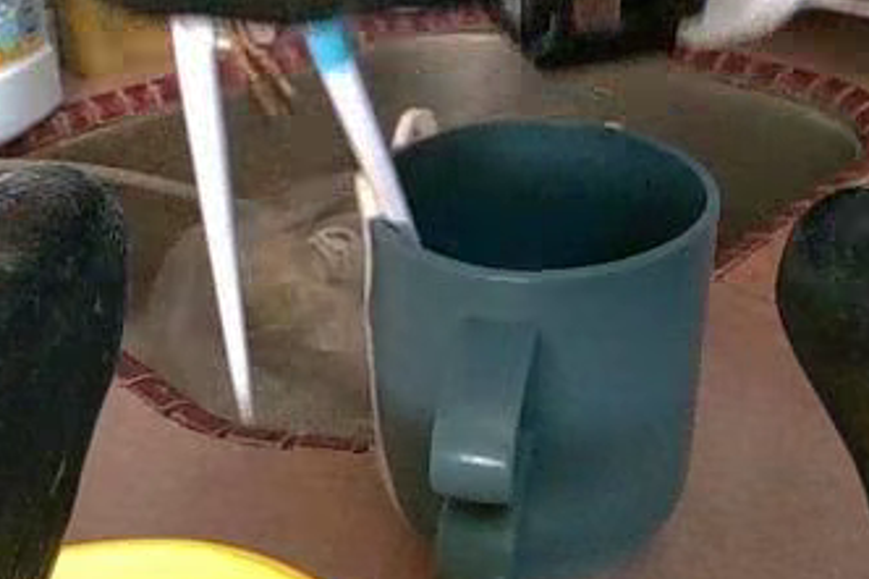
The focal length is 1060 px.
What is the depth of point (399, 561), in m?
0.256
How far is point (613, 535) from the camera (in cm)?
24.5
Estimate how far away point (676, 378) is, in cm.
23.2
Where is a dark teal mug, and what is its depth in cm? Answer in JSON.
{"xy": [548, 344], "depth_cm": 21.2}
